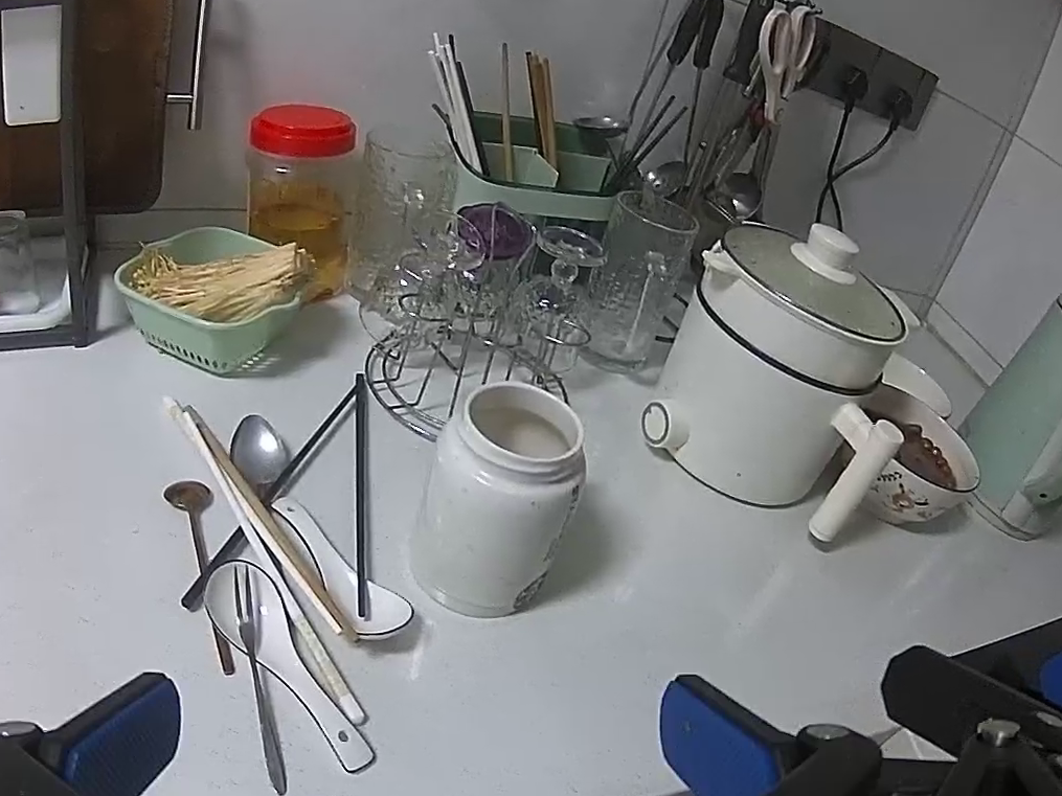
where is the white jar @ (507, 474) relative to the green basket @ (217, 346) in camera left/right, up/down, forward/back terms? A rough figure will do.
20 centimeters to the right; 10 centimeters down; 16 centimeters back
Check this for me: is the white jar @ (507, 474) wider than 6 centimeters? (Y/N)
Y
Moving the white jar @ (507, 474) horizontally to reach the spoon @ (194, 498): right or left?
left
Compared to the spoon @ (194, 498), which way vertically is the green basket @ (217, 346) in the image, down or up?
up
